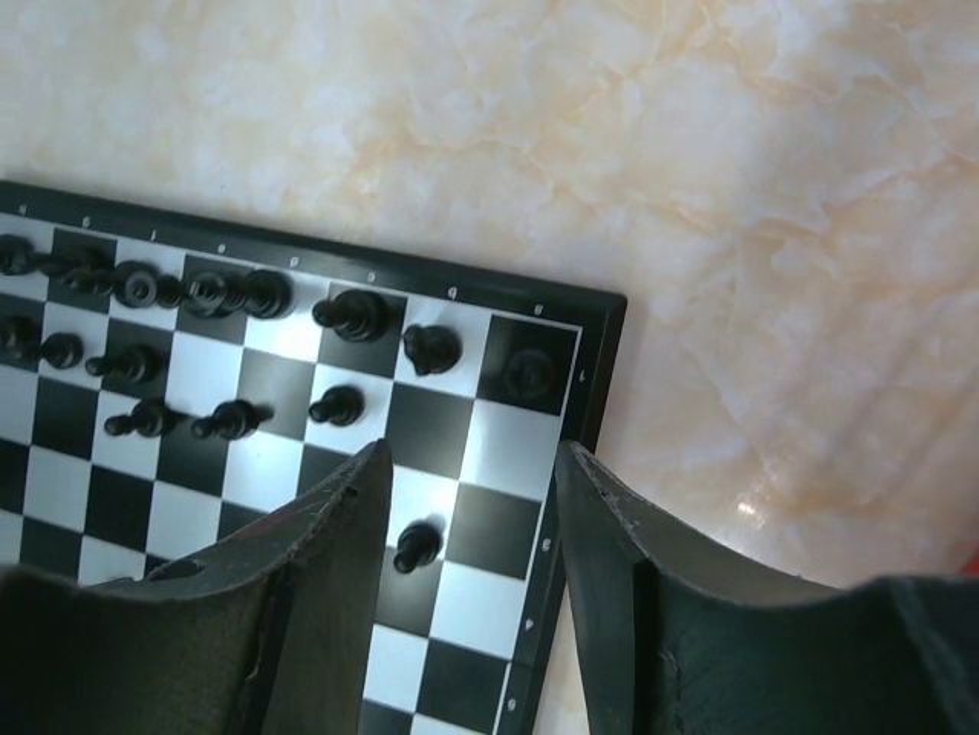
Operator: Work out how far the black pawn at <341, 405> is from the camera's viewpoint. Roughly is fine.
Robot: 22cm
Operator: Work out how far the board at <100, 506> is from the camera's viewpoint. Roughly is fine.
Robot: 25cm
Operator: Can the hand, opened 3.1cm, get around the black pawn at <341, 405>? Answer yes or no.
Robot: Yes
